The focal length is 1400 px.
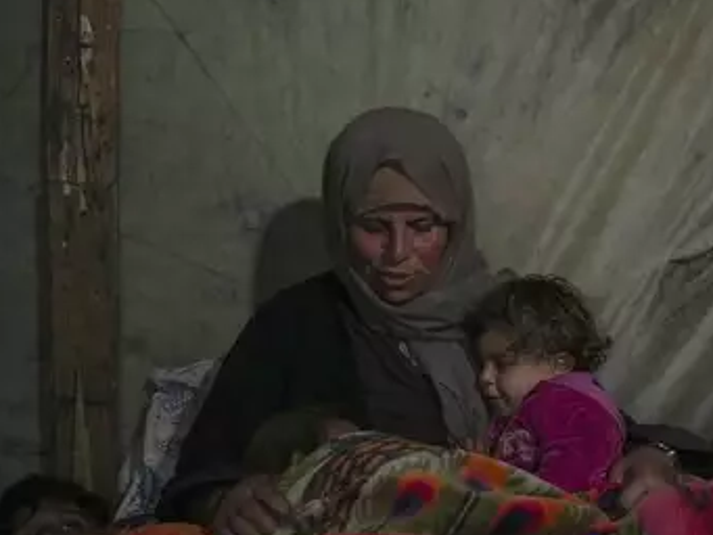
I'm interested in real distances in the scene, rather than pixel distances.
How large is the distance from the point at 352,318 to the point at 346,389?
13 cm

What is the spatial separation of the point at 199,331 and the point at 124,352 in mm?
124

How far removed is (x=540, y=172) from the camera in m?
2.28

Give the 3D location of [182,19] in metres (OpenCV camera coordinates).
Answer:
(-0.27, -0.39, 2.23)

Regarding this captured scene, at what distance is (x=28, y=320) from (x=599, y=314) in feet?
3.00

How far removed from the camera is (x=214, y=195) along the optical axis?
2255mm

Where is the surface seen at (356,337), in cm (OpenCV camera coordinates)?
(0, 10, 200)

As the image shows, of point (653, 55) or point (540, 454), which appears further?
point (653, 55)

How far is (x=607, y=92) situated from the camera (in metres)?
2.28

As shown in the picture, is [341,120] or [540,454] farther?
[341,120]

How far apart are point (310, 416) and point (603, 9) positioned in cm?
89

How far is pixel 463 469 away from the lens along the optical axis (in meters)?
1.30

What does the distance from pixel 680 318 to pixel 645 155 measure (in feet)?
0.90

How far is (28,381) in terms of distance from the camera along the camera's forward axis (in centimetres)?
224

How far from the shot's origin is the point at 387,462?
4.44ft

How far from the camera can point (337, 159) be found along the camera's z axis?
2.02 meters

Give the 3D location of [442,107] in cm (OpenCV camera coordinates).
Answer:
(14, -26, 227)

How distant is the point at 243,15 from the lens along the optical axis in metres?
2.23

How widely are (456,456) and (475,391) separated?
2.06 feet

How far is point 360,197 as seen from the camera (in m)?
1.96
